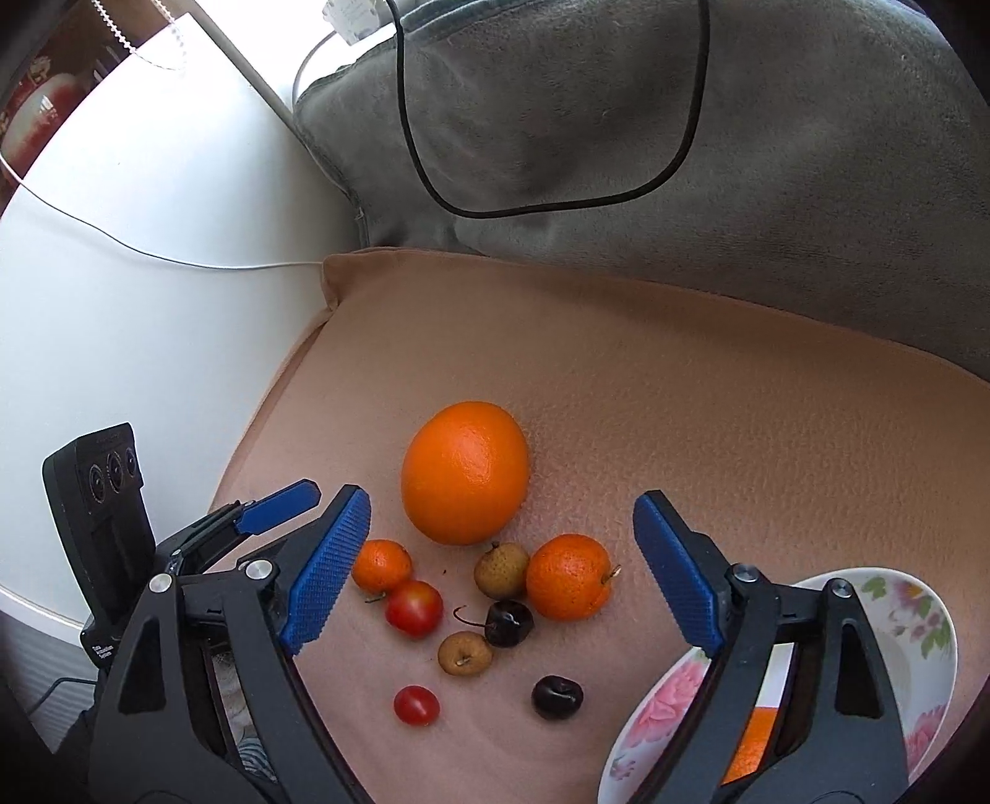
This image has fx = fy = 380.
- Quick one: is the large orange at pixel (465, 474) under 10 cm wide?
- Yep.
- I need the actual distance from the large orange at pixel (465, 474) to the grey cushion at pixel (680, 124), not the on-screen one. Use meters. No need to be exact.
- 0.18 m.
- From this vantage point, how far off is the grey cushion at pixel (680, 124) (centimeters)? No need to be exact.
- 11 cm.
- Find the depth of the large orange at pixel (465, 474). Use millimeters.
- 167 mm.
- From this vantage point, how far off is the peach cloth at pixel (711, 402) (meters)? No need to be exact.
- 0.18 m.
